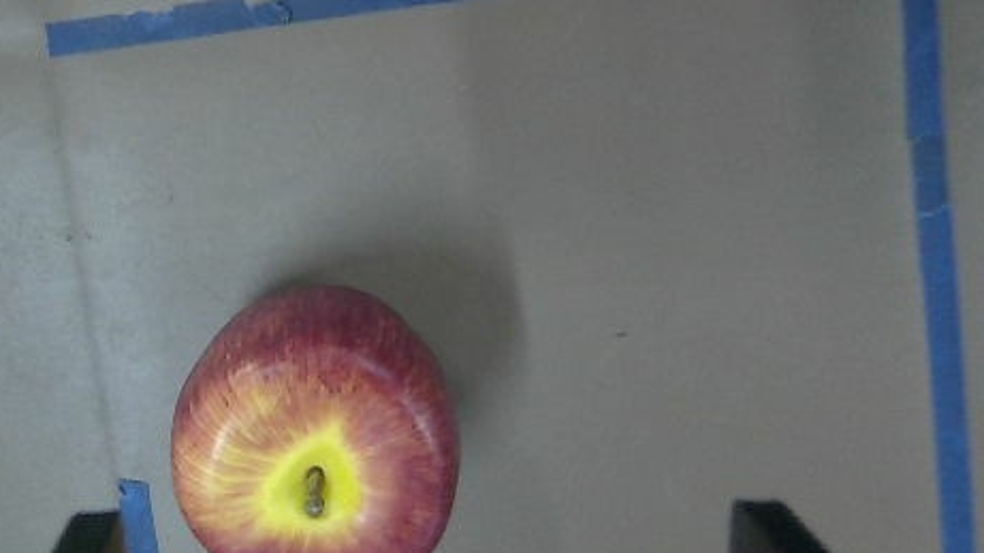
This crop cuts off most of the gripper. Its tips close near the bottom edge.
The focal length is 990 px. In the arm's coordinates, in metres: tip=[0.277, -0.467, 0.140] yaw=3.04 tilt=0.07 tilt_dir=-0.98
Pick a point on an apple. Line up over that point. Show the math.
Apple: at (312, 421)
Where the gripper would land: (412, 382)
Gap right in the picture ≈ -0.024 m
Gap up in the picture ≈ -0.007 m
Picture right, in the arm's axes = (cos(yaw), sin(yaw)) = (cos(3.04), sin(3.04)) = (-0.995, 0.101)
Picture up, in the arm's axes = (-sin(yaw), cos(yaw)) = (-0.101, -0.995)
Move = gap right × picture right + gap up × picture up = -0.024 × (-0.995, 0.101) + (-0.007) × (-0.101, -0.995) = (0.025, 0.005) m
Target = tip + move = (0.277, -0.467) + (0.025, 0.005) = (0.302, -0.462) m
Length of the move = √(0.025² + 0.005²) = 0.025 m
Lined up before the move (within 0.02 m)? 0.025 ≥ 0.02, so no
